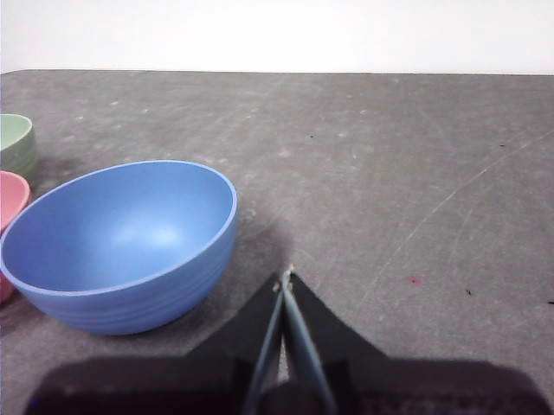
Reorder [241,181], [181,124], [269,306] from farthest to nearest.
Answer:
[181,124], [241,181], [269,306]

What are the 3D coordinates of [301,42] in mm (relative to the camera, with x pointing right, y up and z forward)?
(33, 307, 733)

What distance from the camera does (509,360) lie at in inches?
9.12

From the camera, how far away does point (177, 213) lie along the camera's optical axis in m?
0.333

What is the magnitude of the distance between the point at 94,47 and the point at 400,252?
32.38 inches

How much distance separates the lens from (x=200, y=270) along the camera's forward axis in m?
0.239

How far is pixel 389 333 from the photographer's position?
0.253 m

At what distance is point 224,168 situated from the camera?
454 millimetres

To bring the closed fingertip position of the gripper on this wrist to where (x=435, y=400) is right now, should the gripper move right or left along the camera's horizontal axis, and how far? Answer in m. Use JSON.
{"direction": "right", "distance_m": 0.021}

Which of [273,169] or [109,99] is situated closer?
[273,169]

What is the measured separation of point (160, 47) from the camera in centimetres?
80.8

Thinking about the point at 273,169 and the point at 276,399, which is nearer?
the point at 276,399

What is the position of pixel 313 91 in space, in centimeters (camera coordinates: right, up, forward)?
(5.0, 19.5, 66.0)

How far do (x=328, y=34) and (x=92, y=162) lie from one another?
470 millimetres

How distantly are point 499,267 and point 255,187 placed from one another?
23.6cm

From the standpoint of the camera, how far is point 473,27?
651mm

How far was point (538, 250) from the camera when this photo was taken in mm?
306

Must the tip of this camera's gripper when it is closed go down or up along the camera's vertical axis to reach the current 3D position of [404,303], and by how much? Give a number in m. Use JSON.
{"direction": "down", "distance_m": 0.041}

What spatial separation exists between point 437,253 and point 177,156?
32.5 cm

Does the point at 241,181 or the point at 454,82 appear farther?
the point at 454,82

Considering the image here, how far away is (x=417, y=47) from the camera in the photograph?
688 mm

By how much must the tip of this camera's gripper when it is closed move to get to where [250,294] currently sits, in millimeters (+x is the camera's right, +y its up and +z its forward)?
(-25, -39, 155)

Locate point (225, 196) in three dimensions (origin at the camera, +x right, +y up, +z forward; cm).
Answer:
(-4.4, 0.7, 29.2)

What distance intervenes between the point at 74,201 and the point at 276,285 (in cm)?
24.5

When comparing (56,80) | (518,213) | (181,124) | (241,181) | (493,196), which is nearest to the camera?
(518,213)

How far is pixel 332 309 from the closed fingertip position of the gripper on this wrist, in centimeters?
15.0

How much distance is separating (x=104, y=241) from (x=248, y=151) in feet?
0.719
